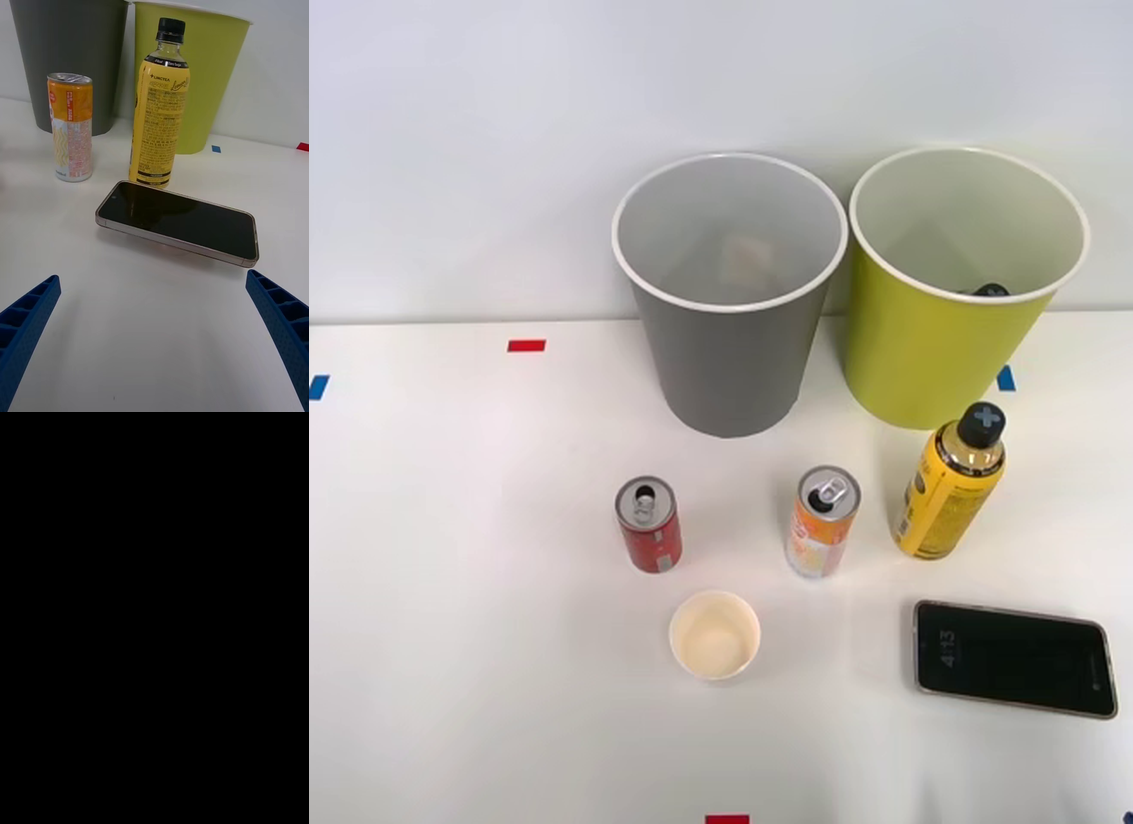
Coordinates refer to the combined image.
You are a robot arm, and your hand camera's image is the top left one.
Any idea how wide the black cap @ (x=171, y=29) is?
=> ~0.028 m.
